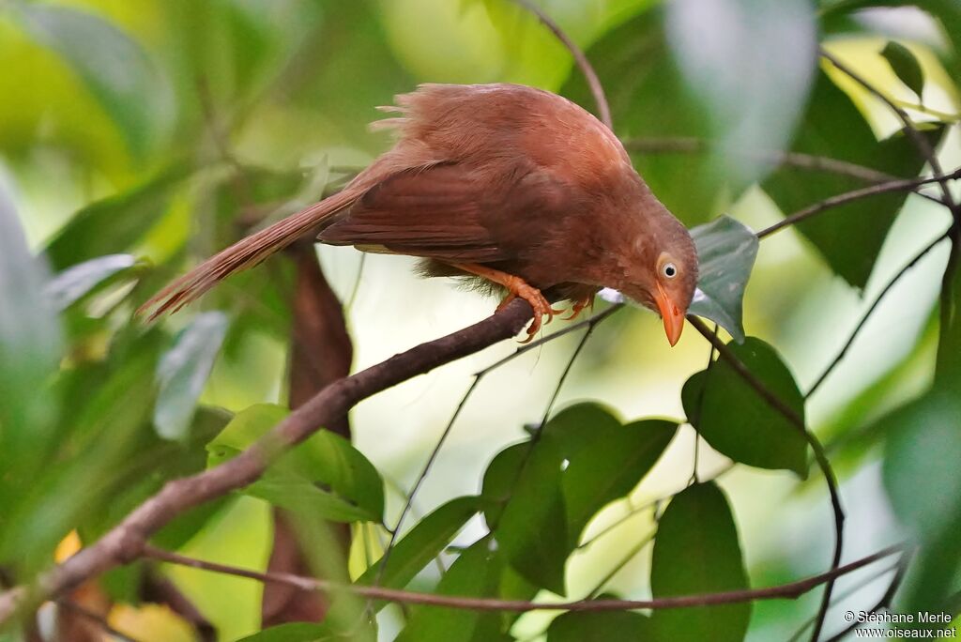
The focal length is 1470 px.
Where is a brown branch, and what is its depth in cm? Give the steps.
Pixel: (518, 603)
Edge pixels: (144, 551), (898, 551)
Apparent size = 898 - 144 = 754 px
Real size ≈ 23.4 cm
Depth = focal length * real size / apparent size = 1470 * 23.4 / 754 = 45.6 cm
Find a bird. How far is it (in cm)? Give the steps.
Pixel: (493, 209)
Edge pixels: (151, 298), (685, 229)
Apparent size = sqrt((685 - 151)^2 + (298 - 229)^2) = 538 px
Real size ≈ 20.1 cm
Depth = focal length * real size / apparent size = 1470 * 20.1 / 538 = 54.9 cm
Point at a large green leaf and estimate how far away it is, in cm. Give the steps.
Pixel: (850, 145)
Edge pixels: (822, 72), (854, 285)
Apparent size = sqrt((854 - 822)^2 + (285 - 72)^2) = 215 px
Real size ≈ 8.2 cm
Depth = focal length * real size / apparent size = 1470 * 8.2 / 215 = 56.1 cm
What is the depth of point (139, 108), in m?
0.505
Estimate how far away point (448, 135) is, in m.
0.556
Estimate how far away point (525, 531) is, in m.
0.494
